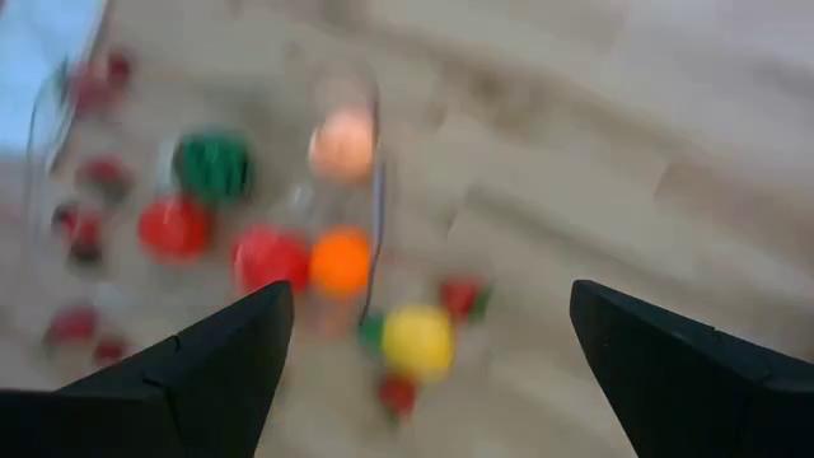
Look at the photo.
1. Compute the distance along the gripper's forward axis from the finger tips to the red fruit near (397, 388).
16.3cm.
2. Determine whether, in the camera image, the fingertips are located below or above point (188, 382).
Above.
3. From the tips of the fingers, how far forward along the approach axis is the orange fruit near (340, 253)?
19.2cm.
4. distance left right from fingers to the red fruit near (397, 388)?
Left by 1.8cm.
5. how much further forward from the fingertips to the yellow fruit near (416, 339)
15.5cm.
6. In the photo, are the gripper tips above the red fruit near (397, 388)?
Yep.
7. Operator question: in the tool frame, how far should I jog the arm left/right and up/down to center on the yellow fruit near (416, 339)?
Left by 0.3cm; down by 12.3cm.
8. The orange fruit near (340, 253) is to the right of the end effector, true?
Nope.
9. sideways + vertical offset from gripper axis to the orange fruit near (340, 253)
Left by 6.1cm; down by 7.4cm.
